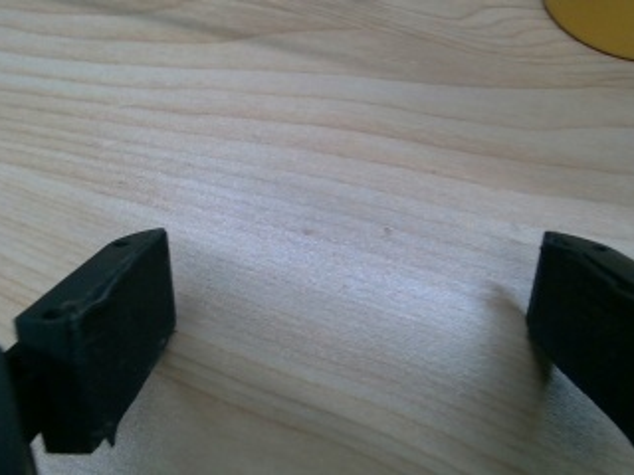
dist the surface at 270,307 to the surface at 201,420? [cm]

2.8 centimetres.

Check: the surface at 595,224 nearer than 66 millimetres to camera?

No.

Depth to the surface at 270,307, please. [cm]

10.2 centimetres.

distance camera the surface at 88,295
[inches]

2.5 inches.

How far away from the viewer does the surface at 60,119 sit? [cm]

12.8 centimetres.

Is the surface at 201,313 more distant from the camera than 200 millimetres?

No.

